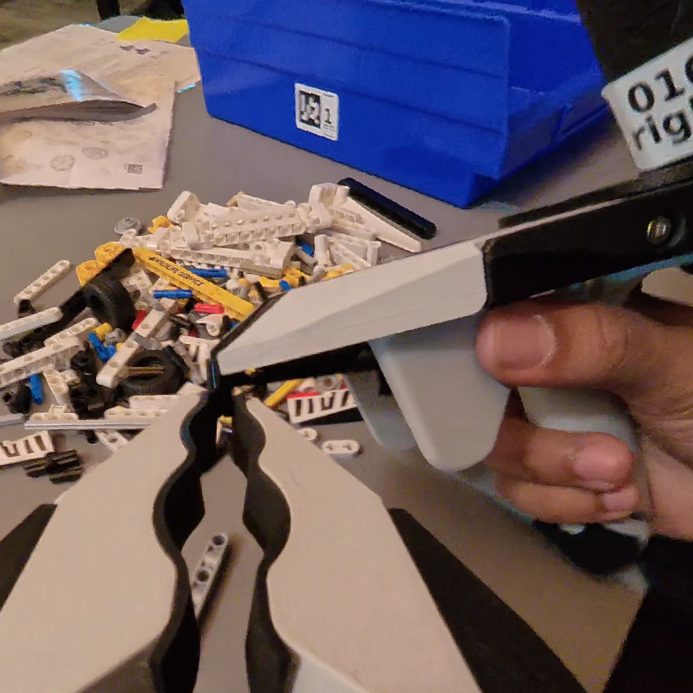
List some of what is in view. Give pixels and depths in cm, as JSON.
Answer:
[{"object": "blue bin", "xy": [387, 47], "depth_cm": 37.7}, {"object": "grey beam", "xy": [210, 567], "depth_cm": 18.8}]

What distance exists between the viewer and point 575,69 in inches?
20.29

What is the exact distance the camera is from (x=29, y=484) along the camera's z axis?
0.211 metres

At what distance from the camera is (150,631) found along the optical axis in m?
0.062

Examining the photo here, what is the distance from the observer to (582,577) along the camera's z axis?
20.7 cm

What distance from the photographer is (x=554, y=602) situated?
0.199m

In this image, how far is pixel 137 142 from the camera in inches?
17.97

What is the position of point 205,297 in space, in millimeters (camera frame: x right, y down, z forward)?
(-81, -25, 298)

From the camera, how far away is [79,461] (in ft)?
0.731

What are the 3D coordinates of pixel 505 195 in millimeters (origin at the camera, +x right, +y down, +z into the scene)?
(95, -91, 418)

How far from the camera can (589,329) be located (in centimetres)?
15.0
